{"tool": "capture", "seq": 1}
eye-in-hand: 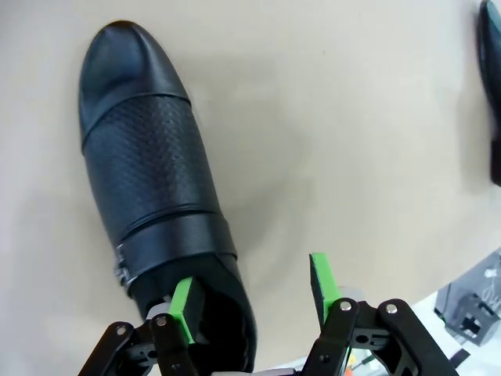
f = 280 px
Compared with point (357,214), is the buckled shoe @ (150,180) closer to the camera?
yep
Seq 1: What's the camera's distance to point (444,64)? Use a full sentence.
Looking through the camera, point (444,64) is about 245 millimetres away.
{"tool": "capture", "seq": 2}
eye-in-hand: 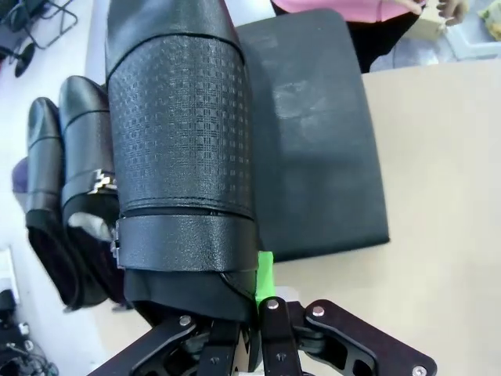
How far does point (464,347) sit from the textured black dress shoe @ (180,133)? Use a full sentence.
The direct distance between the textured black dress shoe @ (180,133) and point (464,347) works out to 463 millimetres.
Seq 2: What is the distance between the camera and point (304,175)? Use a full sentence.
The picture puts point (304,175) at a depth of 280 millimetres.
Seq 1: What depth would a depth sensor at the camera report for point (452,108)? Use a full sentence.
From where the picture was taken, point (452,108) is about 263 millimetres away.
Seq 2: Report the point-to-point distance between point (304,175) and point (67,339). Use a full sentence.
The actual distance between point (304,175) and point (67,339) is close to 2174 millimetres.
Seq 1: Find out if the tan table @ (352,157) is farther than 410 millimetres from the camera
nope
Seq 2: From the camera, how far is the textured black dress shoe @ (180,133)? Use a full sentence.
In camera coordinates, the textured black dress shoe @ (180,133) has a depth of 98 millimetres.
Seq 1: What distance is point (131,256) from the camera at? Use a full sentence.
As far as I can tell, point (131,256) is 142 millimetres from the camera.
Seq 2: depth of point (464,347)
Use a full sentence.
The depth of point (464,347) is 287 millimetres.
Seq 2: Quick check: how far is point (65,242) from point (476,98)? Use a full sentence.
The distance of point (65,242) from point (476,98) is about 560 millimetres.
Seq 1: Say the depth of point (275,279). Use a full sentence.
Point (275,279) is at a depth of 268 millimetres.
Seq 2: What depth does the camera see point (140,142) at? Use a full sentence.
Point (140,142) has a depth from the camera of 100 millimetres.
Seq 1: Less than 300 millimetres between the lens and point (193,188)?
yep
